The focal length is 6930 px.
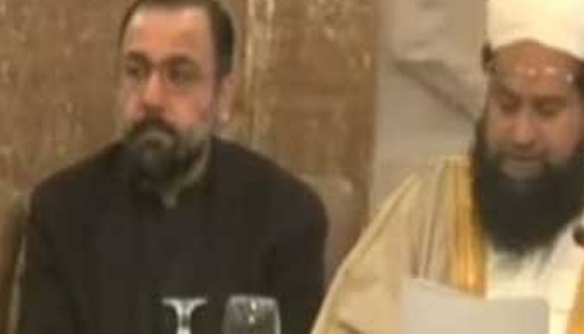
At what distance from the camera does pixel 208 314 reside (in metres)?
12.2

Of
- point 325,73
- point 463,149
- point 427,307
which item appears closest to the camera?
point 427,307

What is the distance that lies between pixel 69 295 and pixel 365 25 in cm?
562

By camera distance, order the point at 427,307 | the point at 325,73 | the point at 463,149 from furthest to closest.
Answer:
the point at 325,73, the point at 463,149, the point at 427,307

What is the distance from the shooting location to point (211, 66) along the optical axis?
505 inches

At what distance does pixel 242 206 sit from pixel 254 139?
5.37 m

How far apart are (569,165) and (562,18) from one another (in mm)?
312

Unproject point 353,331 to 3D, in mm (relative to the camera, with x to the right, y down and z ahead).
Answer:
(108, 290, 12237)

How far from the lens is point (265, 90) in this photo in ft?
59.5

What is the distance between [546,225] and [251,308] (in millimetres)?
1892

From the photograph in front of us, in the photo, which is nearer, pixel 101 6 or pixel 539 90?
pixel 539 90

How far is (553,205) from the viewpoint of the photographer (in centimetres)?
1255

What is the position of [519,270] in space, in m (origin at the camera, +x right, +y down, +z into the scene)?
(0.41, 0.19, 12.60)

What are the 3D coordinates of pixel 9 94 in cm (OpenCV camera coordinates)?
(-75, -19, 1830)

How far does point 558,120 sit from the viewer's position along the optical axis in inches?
494

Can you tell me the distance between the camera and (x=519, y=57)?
12626 millimetres

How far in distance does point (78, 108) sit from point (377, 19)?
40.6 inches

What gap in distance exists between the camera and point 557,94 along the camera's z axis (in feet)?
41.1

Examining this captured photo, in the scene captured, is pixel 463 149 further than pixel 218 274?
Yes

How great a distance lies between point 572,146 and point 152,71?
795 millimetres

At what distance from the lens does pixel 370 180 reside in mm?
15966

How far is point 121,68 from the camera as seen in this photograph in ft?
42.5
